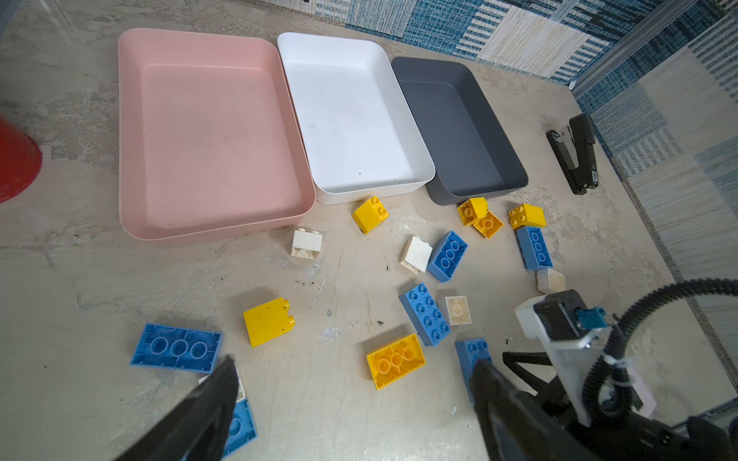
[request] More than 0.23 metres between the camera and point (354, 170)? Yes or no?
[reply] yes
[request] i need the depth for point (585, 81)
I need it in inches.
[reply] 28.3 inches
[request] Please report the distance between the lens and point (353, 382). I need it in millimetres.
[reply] 279 millimetres
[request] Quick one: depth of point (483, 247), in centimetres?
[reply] 40.7 centimetres
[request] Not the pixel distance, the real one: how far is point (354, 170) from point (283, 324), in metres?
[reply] 0.221 metres
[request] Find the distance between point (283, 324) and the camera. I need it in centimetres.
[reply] 25.2 centimetres
